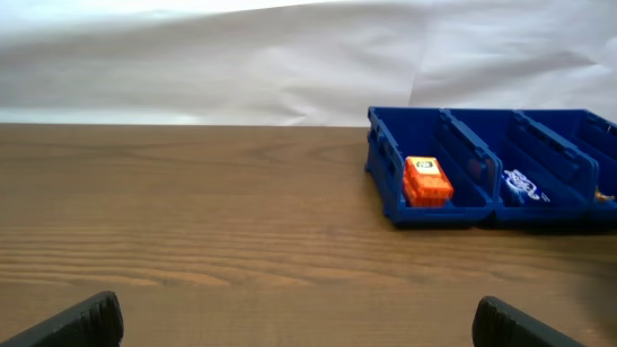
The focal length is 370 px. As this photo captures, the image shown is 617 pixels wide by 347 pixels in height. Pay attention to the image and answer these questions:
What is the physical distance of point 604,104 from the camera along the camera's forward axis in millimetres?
636

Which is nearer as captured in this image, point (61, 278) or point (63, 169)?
point (61, 278)

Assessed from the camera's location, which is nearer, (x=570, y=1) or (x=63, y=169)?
(x=63, y=169)

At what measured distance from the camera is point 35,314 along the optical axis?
0.276 m

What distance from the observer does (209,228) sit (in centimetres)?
38.2

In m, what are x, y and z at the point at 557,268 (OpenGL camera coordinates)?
(0.240, -0.092, -0.360)

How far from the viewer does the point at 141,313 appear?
0.285 meters

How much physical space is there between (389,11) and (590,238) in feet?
1.232

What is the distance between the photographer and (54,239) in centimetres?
35.1

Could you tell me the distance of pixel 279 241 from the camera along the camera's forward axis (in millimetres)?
371

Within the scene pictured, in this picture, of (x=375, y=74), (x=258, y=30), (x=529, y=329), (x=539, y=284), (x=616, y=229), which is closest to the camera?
(x=529, y=329)

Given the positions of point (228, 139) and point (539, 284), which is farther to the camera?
point (228, 139)

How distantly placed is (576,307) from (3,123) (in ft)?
2.625

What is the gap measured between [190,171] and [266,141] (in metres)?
0.136

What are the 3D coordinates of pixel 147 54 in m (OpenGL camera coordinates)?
(-0.244, 0.180, -0.544)

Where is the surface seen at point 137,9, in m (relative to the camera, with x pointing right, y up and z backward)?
(-0.244, 0.234, -0.512)

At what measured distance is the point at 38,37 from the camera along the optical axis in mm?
521

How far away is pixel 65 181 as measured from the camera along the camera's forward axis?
0.441 meters

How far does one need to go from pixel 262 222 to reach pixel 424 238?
0.173 meters

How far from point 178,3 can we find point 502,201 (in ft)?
1.584

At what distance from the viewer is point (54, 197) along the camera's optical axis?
1.350ft

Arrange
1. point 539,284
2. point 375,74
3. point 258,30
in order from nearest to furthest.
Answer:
point 539,284
point 258,30
point 375,74

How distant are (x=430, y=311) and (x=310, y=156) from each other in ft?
0.930
